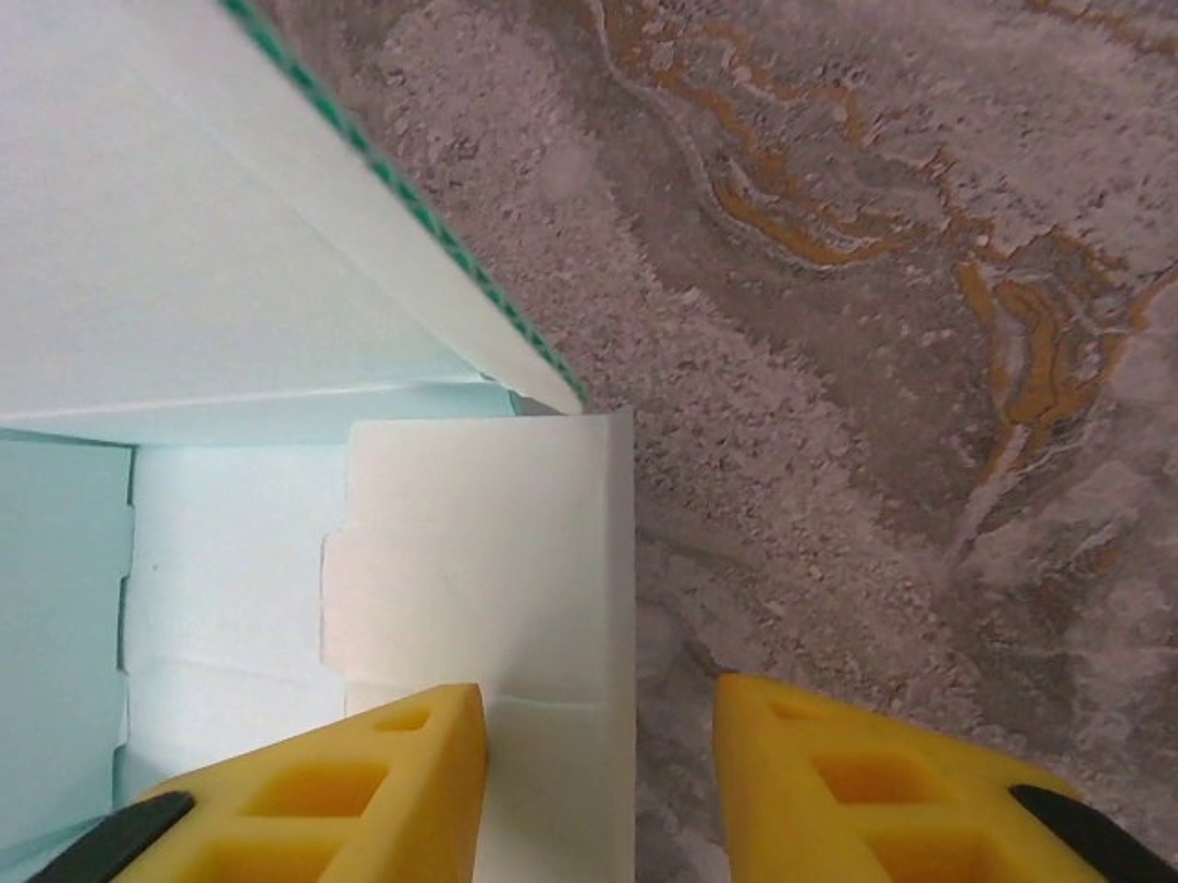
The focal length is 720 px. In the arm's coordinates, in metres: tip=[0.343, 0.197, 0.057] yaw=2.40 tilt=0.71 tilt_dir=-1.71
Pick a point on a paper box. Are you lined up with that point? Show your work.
Paper box: at (291, 510)
Where the gripper would land if lowered straight down: (599, 714)
Offset right in the picture ~ -0.086 m
Offset up in the picture ~ 0.030 m
Picture right, in the arm's axes = (cos(yaw), sin(yaw)) = (cos(2.40), sin(2.40)) = (-0.737, 0.675)
Picture up, in the arm's axes = (-sin(yaw), cos(yaw)) = (-0.675, -0.737)
Move = offset right * picture right + offset up * picture up = -0.086 * (-0.737, 0.675) + 0.030 * (-0.675, -0.737) = (0.043, -0.080) m
Goal = tip + move = (0.343, 0.197) + (0.043, -0.080) = (0.386, 0.117) m
Length of the move = sqrt(0.043**2 + (-0.080)**2) = 0.091 m
Lined up (within 0.02 m)? 0.091 >= 0.02, so no
